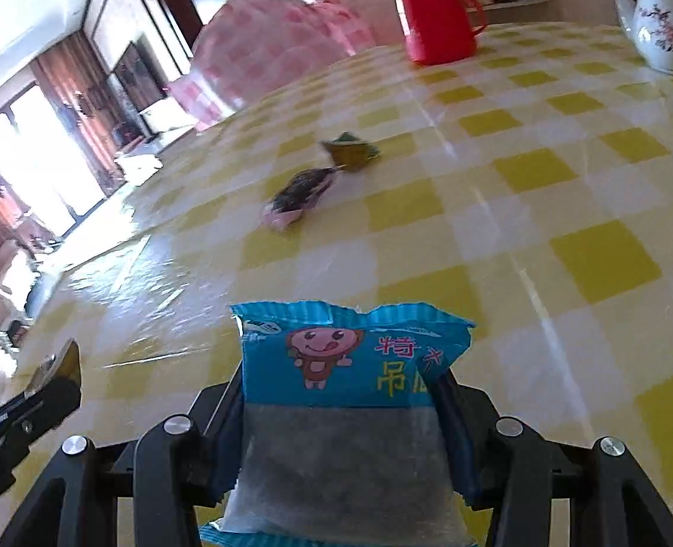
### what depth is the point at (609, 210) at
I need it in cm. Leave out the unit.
18.8

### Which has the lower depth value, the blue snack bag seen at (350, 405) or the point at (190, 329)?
blue snack bag seen at (350, 405)

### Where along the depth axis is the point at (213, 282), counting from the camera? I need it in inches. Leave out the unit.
11.5

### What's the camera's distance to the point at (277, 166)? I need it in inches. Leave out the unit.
16.9

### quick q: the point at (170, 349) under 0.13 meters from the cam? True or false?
false

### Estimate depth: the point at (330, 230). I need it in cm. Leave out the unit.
28.3

